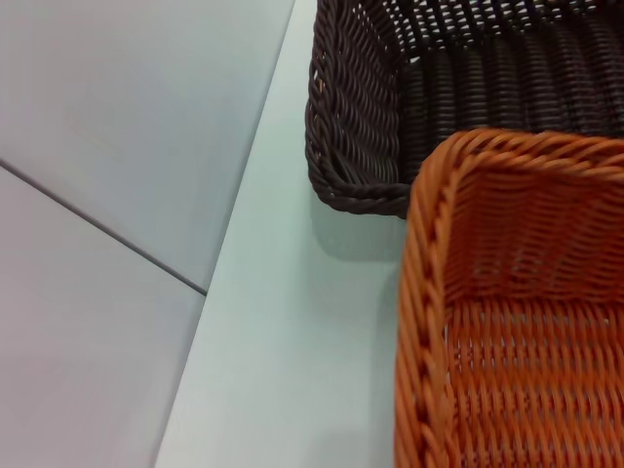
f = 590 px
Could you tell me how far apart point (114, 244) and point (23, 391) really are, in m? Best guess: 0.099 meters.
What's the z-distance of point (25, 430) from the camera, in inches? Looks like 12.8 inches.
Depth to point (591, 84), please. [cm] About 38.5 centimeters.
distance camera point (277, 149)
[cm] It's about 48.8 centimeters away.
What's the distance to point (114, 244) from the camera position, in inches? Somewhere near 14.7 inches.
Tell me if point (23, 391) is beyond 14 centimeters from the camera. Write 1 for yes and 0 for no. 1
